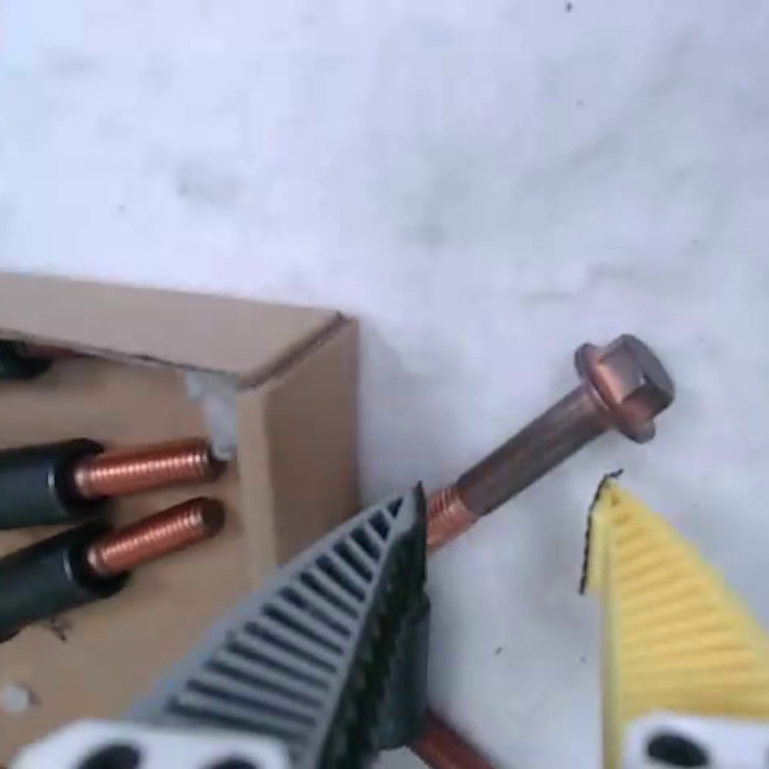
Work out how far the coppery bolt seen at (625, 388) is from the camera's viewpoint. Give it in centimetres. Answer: The coppery bolt seen at (625, 388) has a depth from the camera of 14.8 cm.
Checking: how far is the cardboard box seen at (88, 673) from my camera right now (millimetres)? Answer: The depth of the cardboard box seen at (88, 673) is 190 mm.
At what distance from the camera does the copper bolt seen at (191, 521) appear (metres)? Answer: The camera sees the copper bolt seen at (191, 521) at a depth of 0.164 m.
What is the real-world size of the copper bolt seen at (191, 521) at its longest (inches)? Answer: Based on the photo, the length of the copper bolt seen at (191, 521) is estimated at 1.3 in.
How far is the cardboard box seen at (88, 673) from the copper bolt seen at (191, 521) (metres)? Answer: The segment joining the cardboard box seen at (88, 673) and the copper bolt seen at (191, 521) has a length of 0.063 m.
